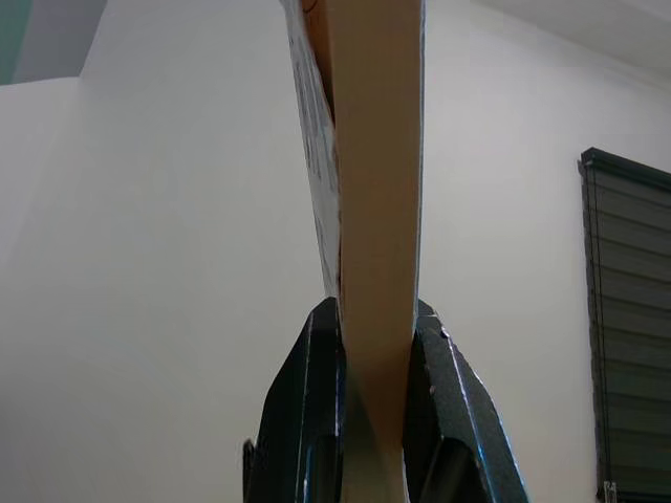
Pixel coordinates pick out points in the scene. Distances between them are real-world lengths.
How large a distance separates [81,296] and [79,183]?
0.221 meters

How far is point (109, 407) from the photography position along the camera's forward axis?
80.1 centimetres

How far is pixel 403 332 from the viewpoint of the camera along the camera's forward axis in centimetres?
7.4

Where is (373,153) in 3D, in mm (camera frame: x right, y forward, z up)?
(6, 65, 14)

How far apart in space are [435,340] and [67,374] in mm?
922

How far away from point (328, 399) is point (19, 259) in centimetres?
94.3

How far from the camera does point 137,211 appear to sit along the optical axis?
2.776 feet

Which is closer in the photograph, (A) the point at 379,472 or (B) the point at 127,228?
(A) the point at 379,472

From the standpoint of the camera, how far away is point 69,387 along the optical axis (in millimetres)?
800

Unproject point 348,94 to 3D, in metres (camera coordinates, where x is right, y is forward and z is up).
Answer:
(0.002, 0.062, 0.023)

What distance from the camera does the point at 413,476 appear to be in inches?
2.80

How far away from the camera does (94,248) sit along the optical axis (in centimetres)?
82.8

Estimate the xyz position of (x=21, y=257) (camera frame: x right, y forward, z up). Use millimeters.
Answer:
(-593, 797, -17)

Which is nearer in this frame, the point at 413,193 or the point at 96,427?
the point at 413,193

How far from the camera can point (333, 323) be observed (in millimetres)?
83

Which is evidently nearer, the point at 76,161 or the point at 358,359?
the point at 358,359

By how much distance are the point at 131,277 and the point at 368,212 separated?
86.9 cm

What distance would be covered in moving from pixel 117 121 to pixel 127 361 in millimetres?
478

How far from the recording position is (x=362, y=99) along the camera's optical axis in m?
0.062

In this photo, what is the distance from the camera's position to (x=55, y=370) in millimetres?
798
